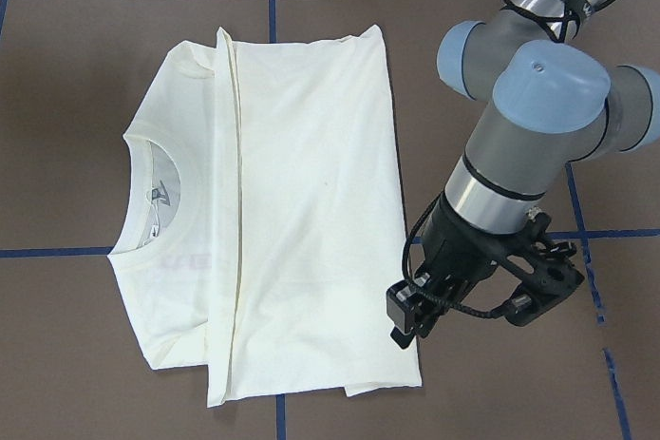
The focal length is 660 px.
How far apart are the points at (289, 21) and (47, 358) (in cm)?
55.8
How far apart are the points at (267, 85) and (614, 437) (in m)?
0.609
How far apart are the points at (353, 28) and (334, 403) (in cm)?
52.7
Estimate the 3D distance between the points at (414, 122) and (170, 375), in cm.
45.8
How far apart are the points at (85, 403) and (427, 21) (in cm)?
69.2
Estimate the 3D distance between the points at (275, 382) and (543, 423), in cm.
31.3
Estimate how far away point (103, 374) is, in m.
0.759
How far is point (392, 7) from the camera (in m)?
1.002
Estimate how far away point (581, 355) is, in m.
0.791
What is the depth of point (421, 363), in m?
0.777
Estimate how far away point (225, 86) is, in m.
0.899
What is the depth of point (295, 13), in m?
0.983
